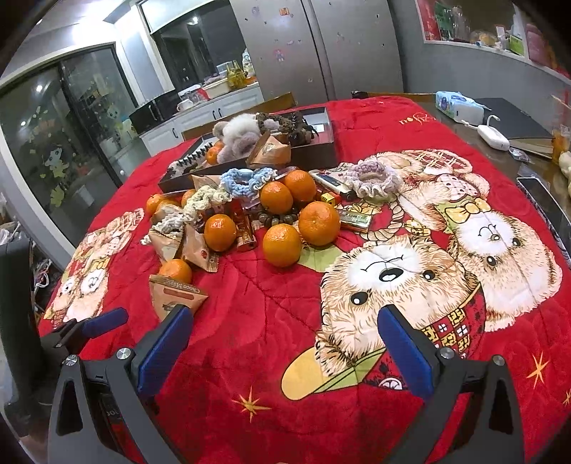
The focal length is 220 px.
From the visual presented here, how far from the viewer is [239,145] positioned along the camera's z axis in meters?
0.307

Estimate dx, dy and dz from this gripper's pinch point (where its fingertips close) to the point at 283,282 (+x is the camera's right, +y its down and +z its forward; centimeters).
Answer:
(-0.2, -0.2, 6.1)

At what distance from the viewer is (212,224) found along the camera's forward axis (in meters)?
0.221

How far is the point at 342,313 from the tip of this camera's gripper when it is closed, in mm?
53

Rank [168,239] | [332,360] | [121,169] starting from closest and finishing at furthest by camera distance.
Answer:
[332,360], [168,239], [121,169]

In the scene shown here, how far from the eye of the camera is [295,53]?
916mm

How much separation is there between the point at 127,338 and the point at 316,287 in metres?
0.213

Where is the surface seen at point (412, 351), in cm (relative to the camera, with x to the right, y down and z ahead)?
(5.0, 4.2, 6.8)

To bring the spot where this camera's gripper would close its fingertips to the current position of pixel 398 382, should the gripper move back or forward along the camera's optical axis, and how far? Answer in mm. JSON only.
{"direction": "back", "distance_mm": 21}

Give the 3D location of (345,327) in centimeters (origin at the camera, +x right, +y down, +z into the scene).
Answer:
(4.4, 6.2, 14.7)

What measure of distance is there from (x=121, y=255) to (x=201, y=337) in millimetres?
247

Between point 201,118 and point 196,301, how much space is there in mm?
1926

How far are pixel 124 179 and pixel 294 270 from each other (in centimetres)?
221.8

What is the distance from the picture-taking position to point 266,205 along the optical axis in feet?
0.754

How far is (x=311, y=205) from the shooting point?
0.199 m

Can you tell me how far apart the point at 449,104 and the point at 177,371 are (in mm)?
709

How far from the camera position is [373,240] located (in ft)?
0.632

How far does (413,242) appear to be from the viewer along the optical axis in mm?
178

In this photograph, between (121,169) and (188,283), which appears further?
(121,169)

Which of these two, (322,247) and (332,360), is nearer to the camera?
(332,360)

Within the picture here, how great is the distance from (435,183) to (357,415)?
259 mm

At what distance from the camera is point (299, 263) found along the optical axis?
0.198 m

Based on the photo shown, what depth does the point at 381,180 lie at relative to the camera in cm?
23.8

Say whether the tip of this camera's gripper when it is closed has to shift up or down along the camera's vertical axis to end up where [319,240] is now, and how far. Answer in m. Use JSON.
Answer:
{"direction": "up", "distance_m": 0.039}

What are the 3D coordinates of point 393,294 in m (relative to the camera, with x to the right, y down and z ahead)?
(0.084, 0.040, 0.153)

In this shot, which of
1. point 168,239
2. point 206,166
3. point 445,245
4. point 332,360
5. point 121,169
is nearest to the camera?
point 332,360

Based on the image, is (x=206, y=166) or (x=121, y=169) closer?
(x=206, y=166)
